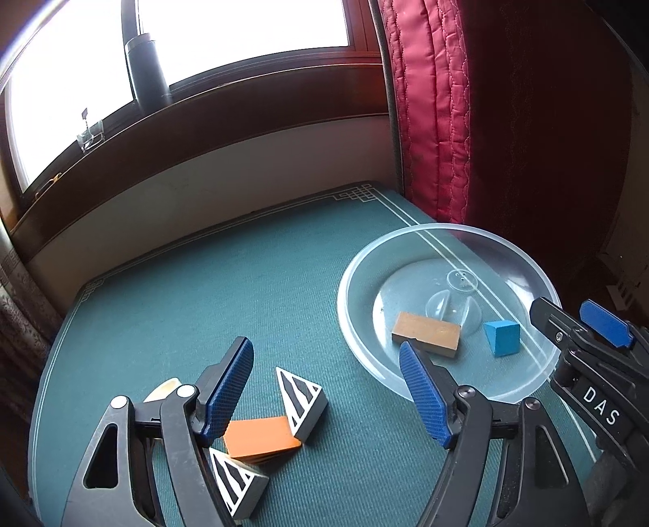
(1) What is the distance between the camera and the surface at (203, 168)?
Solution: The camera is 397 millimeters from the surface at (203, 168).
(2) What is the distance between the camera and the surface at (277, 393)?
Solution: The camera is 196 millimeters from the surface at (277, 393).
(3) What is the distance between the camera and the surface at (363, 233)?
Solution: The camera is 361 millimeters from the surface at (363, 233).
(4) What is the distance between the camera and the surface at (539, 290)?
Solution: The camera is 192 millimeters from the surface at (539, 290).
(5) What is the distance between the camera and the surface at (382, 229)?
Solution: The camera is 360 millimeters from the surface at (382, 229).
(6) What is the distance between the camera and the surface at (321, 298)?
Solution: The camera is 275 millimeters from the surface at (321, 298).
